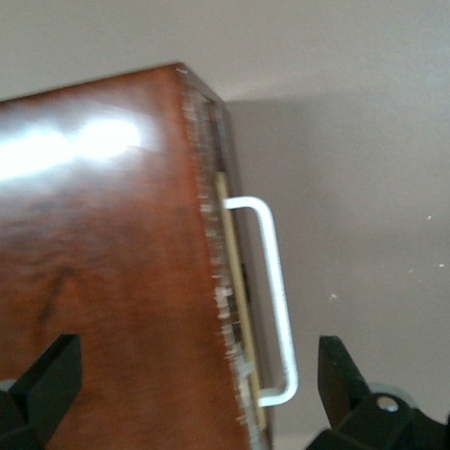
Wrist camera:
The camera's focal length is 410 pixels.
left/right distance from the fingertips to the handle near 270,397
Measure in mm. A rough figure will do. 46 millimeters to the right.
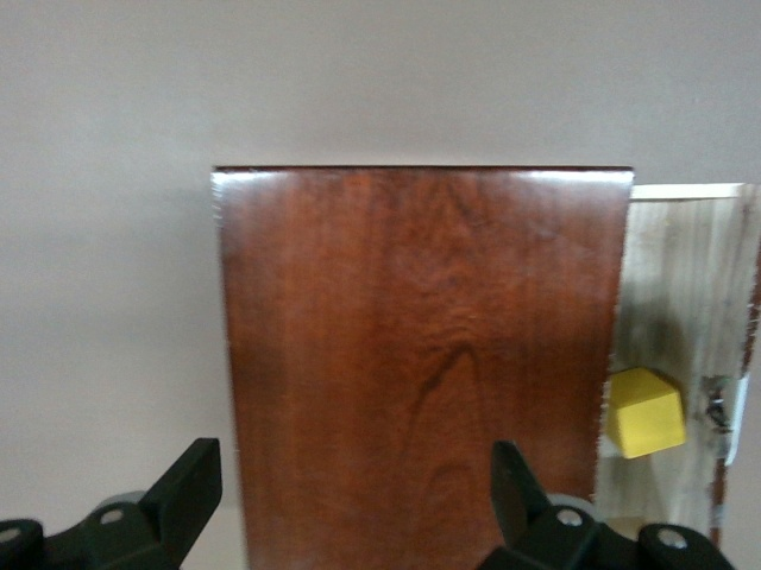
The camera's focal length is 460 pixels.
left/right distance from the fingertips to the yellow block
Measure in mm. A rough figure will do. 216 millimeters to the right.
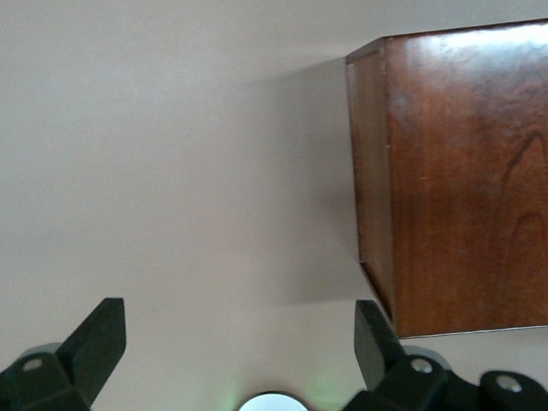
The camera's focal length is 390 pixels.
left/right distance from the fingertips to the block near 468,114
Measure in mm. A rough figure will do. 225 millimeters to the right.
